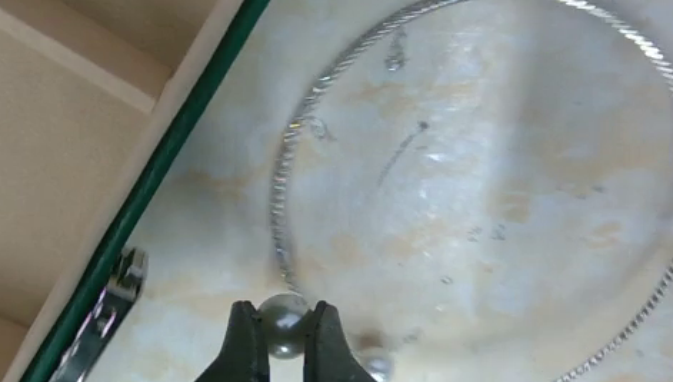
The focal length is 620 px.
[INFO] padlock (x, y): Not found.
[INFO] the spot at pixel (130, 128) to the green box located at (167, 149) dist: 6 cm.
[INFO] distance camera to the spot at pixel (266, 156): 15 cm.
